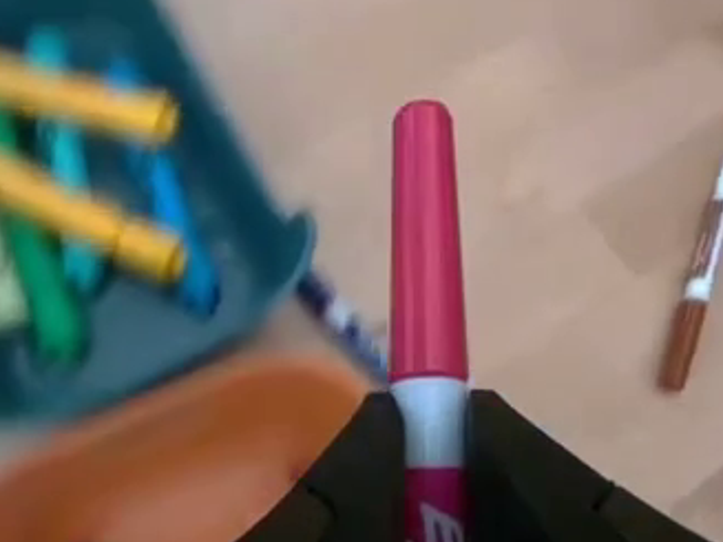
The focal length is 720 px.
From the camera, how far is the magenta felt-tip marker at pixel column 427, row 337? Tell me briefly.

10.2 centimeters or so.

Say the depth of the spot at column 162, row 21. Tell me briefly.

Estimated at 31.6 centimeters.

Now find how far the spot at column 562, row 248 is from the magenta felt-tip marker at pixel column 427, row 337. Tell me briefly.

Approximately 27.6 centimeters.

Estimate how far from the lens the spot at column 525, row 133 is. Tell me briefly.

About 38.0 centimeters from the camera.

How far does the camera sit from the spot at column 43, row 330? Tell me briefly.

Somewhere near 29.4 centimeters.

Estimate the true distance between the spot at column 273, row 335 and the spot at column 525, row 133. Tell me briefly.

Around 17.0 centimeters, point to point.

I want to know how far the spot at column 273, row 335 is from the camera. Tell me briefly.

About 32.6 centimeters from the camera.

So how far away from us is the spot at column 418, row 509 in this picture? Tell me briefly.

The camera is 8.6 centimeters from the spot at column 418, row 509.

